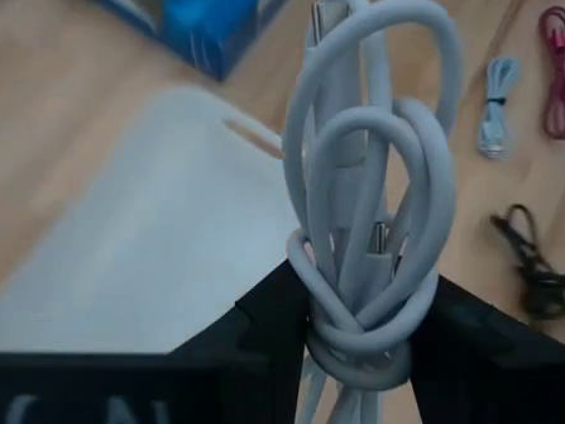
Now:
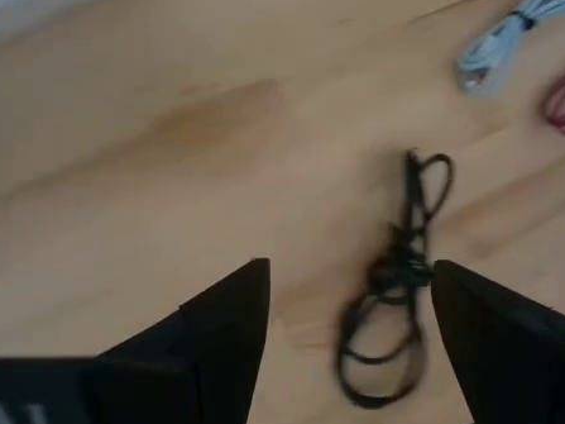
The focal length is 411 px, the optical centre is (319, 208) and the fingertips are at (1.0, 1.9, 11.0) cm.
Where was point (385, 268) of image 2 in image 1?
[533, 298]
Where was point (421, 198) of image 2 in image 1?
[520, 238]
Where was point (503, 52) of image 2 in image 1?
[500, 125]
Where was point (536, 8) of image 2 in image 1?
[498, 89]
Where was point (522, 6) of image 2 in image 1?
[490, 94]
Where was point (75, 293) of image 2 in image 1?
out of view
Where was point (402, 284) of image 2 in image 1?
[551, 300]
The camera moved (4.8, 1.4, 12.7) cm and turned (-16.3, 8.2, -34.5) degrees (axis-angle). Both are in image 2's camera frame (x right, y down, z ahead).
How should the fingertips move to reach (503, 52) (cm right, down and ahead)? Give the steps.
In image 1: (500, 125)
Lens distortion: small
Without the rotation = (500, 125) rotated by (16.3, -8.2, 34.5) degrees = (494, 115)
Disparity in y = 115 − 52 = 63 px
Pixels from centre = 115 − 208 = -93 px
Depth = (focal length × move down − pixels from centre × move ahead) ÷ disparity = (411 × 1.4 − (-93) × 12.7) ÷ 63 = (575.4 − (-1181.1)) ÷ 63 = 1756.5 ÷ 63 = 27.9 cm
Right of the camera ≈ 12.7 cm
Down from the camera ≈ -10.7 cm
From the fingertips = (right, down, depth) − fingertips = (12.7, -10.7, 27.9) − (1.0, 1.9, 11.0) = (11.7, -12.6, 16.9) cm
Would the fingertips close on that exact spot? no
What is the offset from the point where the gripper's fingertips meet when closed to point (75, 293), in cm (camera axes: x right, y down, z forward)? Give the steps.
In image 1: out of view, so can't triangulate
Depth ≈ 22.4 cm
Right of the camera ≈ -13.5 cm
Down from the camera ≈ 4.6 cm
From the fingertips = (right, down, depth) − fingertips = (-13.5, 4.6, 22.4) − (1.0, 1.9, 11.0) = (-14.5, 2.7, 11.4) cm
Would the fingertips close on that exact spot? no
